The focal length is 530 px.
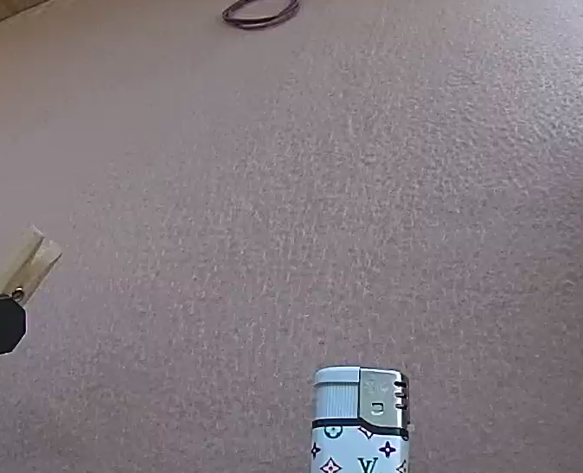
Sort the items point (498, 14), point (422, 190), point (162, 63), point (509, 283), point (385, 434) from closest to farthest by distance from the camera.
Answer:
point (385, 434) < point (509, 283) < point (422, 190) < point (498, 14) < point (162, 63)

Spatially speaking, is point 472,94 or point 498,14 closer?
point 472,94

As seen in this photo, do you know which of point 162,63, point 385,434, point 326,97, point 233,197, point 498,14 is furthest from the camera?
point 162,63

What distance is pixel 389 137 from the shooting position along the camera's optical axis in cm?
22.4

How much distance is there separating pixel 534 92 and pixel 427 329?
0.136 metres

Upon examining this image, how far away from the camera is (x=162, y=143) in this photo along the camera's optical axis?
26.3cm

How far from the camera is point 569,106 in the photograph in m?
0.217

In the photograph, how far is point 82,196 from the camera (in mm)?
255

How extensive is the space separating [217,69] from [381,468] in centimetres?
24.8

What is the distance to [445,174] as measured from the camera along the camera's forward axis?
204mm

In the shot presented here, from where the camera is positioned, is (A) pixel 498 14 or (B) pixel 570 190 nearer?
(B) pixel 570 190

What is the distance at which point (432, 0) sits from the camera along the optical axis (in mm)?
300

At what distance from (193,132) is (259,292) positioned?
10.9 cm

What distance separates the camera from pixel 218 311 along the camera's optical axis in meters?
0.189

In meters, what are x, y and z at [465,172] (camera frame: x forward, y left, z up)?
(0.202, -0.067, 0.027)

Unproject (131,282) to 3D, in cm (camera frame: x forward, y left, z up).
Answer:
(20.9, 6.5, -1.6)

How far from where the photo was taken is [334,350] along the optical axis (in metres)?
0.167

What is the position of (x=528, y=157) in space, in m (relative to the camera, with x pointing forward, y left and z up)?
(0.201, -0.094, 0.036)

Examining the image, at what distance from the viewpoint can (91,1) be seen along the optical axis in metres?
0.463

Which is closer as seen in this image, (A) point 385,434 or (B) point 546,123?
(A) point 385,434

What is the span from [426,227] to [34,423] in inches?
6.51

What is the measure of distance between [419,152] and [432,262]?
57mm

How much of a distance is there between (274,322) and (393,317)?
40 mm
